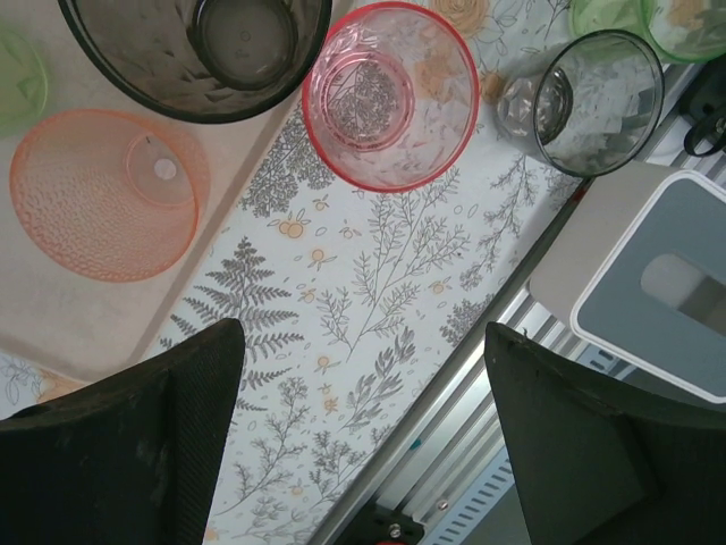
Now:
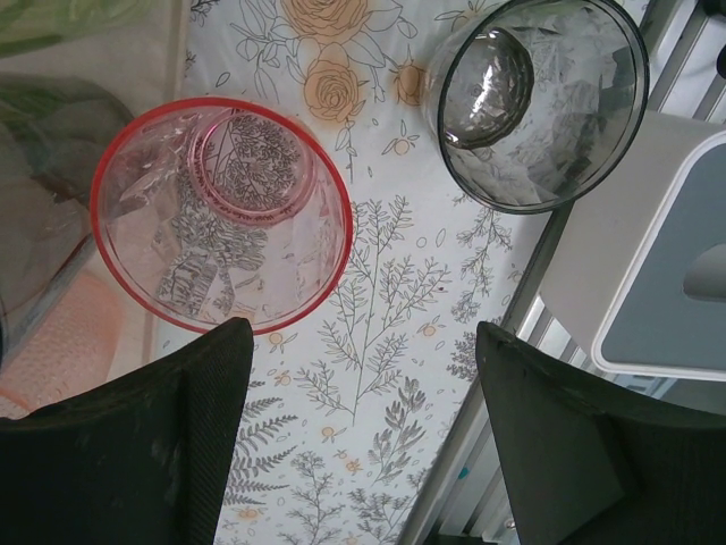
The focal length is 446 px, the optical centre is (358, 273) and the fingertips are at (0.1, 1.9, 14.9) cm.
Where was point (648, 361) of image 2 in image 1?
[610, 340]
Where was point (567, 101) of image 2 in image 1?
[596, 125]
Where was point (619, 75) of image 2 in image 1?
[641, 106]
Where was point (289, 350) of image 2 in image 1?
[324, 270]
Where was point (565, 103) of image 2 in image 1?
[594, 127]
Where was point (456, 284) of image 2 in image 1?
[471, 254]
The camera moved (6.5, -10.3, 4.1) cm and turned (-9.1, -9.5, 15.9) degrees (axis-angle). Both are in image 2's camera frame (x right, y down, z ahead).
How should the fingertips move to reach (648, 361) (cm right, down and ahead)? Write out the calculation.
Same point in image 1: (610, 340)
Lens distortion: small
With the camera's turn undone = (610, 340) rotated by (9.1, 9.5, -15.9) degrees = (718, 182)
Disparity in y = 182 - 361 = -179 px
Pixels from centre = 182 - 273 = -91 px
Depth = (focal length × move down - pixels from centre × move ahead) / disparity = (446 × (-10.3) - (-91) × 4.1) / (-179) = (-4593.8 - (-373.1)) / (-179) = -4220.7 / (-179) = 23.6 cm
Right of the camera ≈ 15.5 cm
Down from the camera ≈ 4.7 cm
Offset = (right, down, depth) - fingertips = (15.5, 4.7, 23.6) - (0.1, 1.9, 14.9) = (15.4, 2.8, 8.7) cm
Between the fingers? no
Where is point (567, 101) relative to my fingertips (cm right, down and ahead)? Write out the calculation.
Same point in image 1: (596, 125)
Lens distortion: small
With the camera's turn undone = (596, 125) rotated by (9.1, 9.5, -15.9) degrees = (654, -65)
Disparity in y = -65 - 101 = -166 px
Pixels from centre = -65 - 273 = -338 px
Depth = (focal length × move down - pixels from centre × move ahead) / disparity = (446 × (-10.3) - (-338) × 4.1) / (-166) = (-4593.8 - (-1385.8)) / (-166) = -3208 / (-166) = 19.3 cm
Right of the camera ≈ 9.2 cm
Down from the camera ≈ -7.5 cm
Offset = (right, down, depth) - fingertips = (9.2, -7.5, 19.3) - (0.1, 1.9, 14.9) = (9.1, -9.4, 4.4) cm
Between the fingers? no
